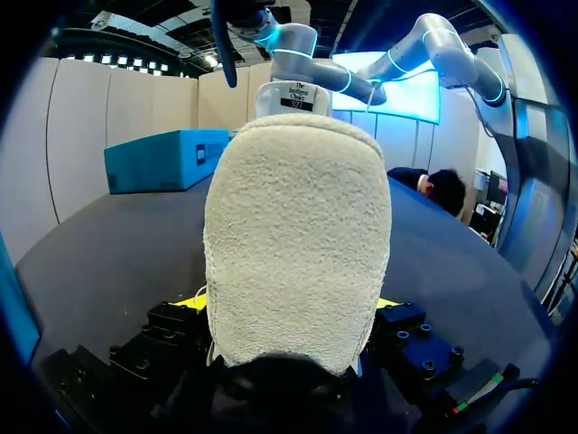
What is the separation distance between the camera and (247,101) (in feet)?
6.83

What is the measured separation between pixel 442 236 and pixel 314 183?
0.33m

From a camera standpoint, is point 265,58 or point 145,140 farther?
point 265,58

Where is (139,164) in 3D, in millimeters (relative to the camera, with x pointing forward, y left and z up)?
(351, 365, 141)

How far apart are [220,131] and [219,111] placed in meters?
2.17

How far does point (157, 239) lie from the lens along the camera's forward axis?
0.21m

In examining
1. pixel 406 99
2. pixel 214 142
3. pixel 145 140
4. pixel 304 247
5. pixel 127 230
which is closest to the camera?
pixel 304 247

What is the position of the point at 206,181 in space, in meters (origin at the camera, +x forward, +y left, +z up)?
(0.471, 0.217, 0.107)

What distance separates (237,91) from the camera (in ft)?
6.72

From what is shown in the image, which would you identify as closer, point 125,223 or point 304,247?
point 304,247

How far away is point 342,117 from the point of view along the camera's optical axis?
1.75m

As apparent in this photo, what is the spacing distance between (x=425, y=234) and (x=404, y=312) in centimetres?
25.1

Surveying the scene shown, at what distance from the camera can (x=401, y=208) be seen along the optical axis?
353mm

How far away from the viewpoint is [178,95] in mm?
1905

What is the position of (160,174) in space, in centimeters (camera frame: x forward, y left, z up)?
(36.9, 30.0, 10.9)

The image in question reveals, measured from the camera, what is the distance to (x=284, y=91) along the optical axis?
0.495 ft

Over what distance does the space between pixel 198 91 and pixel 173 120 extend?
23.79 inches

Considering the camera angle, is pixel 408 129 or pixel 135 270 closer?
pixel 135 270

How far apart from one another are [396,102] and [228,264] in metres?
1.82

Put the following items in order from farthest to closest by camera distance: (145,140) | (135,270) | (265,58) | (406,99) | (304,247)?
(265,58)
(406,99)
(145,140)
(135,270)
(304,247)

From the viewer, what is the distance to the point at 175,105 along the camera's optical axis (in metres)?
1.94

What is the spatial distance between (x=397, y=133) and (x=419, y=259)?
2153mm

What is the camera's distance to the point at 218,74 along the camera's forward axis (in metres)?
1.98
